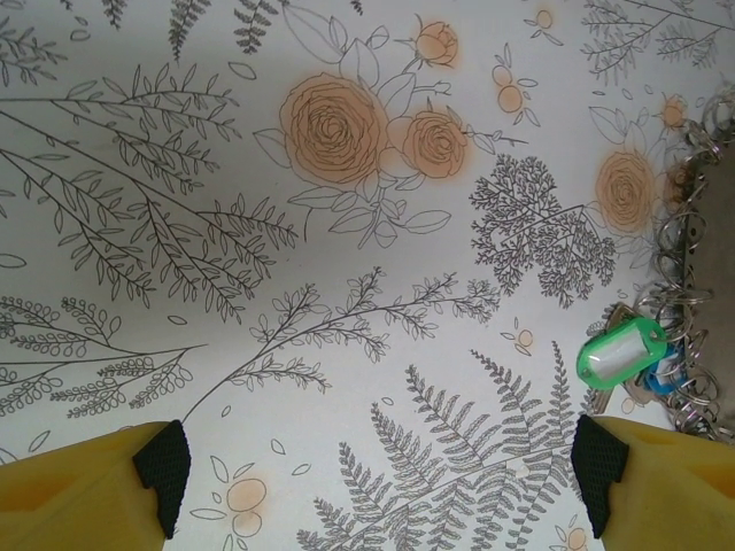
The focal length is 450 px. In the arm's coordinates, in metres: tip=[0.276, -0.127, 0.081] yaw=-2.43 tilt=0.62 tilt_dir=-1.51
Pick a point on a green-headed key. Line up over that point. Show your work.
Green-headed key: at (620, 351)
Going straight down, the gripper lands at: (302, 380)
Offset right in the image ≈ 0.154 m
Offset up in the image ≈ -0.001 m
Image right, in the arm's axes = (cos(yaw), sin(yaw)) = (cos(-2.43), sin(-2.43)) = (-0.757, -0.653)
Image up, in the arm's axes = (-sin(yaw), cos(yaw)) = (0.653, -0.757)
Move = offset right * image right + offset up * image up = 0.154 * (-0.757, -0.653) + (-0.001) * (0.653, -0.757) = (-0.117, -0.100) m
New position = tip + move = (0.276, -0.127) + (-0.117, -0.100) = (0.159, -0.227) m
Distance to move = sqrt((-0.117)^2 + (-0.100)^2) = 0.154 m
Lined up to begin with (within 0.02 m)? 0.154 >= 0.02, so no
